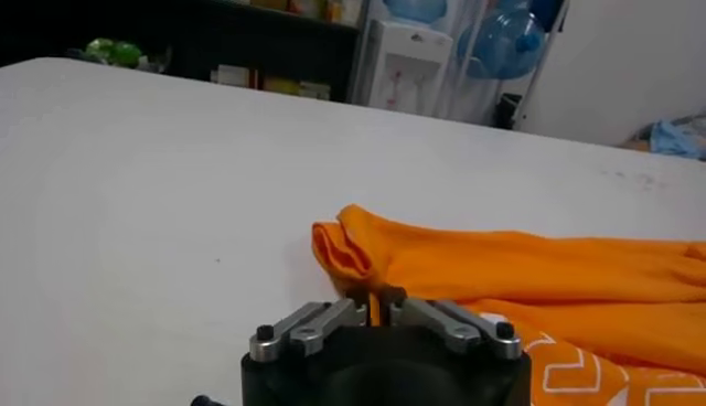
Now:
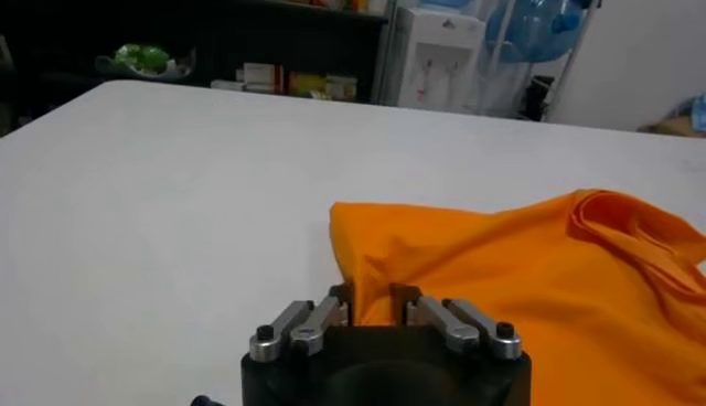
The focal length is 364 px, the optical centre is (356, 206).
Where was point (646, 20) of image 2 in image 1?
[608, 48]
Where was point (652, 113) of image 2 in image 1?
[614, 135]
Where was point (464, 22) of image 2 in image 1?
[433, 36]
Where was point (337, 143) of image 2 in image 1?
[257, 126]
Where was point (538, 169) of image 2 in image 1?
[452, 160]
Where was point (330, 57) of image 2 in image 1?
[305, 64]
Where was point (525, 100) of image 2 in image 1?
[495, 117]
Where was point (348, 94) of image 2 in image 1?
[321, 100]
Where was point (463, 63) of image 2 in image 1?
[431, 76]
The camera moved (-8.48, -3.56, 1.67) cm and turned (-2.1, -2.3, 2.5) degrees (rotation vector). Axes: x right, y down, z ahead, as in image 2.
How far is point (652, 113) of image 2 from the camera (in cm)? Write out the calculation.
Match in image 1: (614, 135)
Lens distortion: small
Without the rotation = (614, 135) rotated by (2.1, 2.3, -2.5) degrees = (635, 107)
Shift in x = 635 - 652 = -17 px
Pixels from centre = 635 - 356 = 279 px
Depth = (focal length × move right - pixels from centre × move ahead) / shift = (364 × (-8.48) - 279 × 1.67) / (-17) = (-3086.72 - 465.93) / (-17) = -3552.65 / (-17) = 209.0 cm
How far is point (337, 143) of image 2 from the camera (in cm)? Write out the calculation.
Match in image 1: (257, 126)
Lens distortion: small
Without the rotation = (257, 126) rotated by (2.1, 2.3, -2.5) degrees = (268, 117)
Shift in x = 268 - 337 = -69 px
Pixels from centre = 268 - 356 = -88 px
Depth = (focal length × move right - pixels from centre × move ahead) / shift = (364 × (-8.48) - (-88) × 1.67) / (-69) = (-3086.72 - (-146.96)) / (-69) = -2939.76 / (-69) = 42.6 cm
